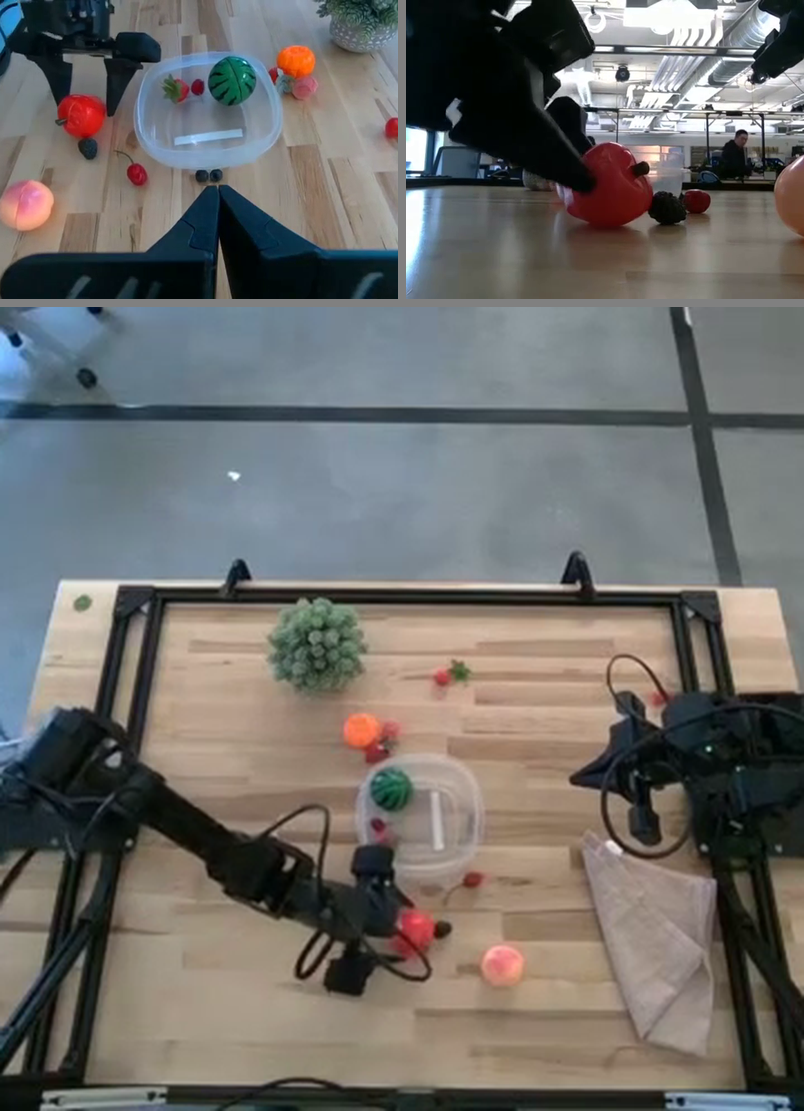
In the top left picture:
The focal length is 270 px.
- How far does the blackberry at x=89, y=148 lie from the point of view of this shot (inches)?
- 13.3in, roughly.
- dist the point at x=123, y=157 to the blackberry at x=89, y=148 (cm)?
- Roughly 4.3cm.
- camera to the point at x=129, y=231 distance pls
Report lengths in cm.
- 28.9cm or so.
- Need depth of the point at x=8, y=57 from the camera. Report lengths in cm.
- 48.0cm or so.
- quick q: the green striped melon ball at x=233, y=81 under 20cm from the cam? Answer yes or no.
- no
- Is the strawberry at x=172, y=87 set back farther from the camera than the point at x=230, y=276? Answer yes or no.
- yes
